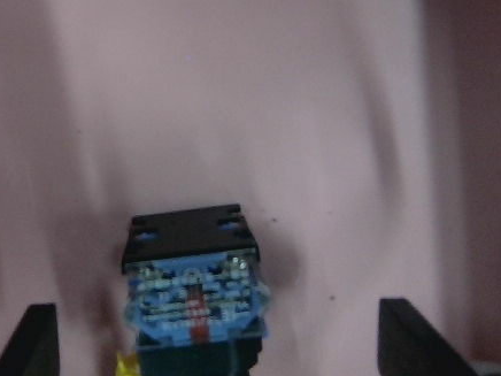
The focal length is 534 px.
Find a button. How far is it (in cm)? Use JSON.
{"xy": [194, 298], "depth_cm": 13.3}
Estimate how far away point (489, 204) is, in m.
0.158
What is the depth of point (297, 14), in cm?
14.5
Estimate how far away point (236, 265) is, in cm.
13.2
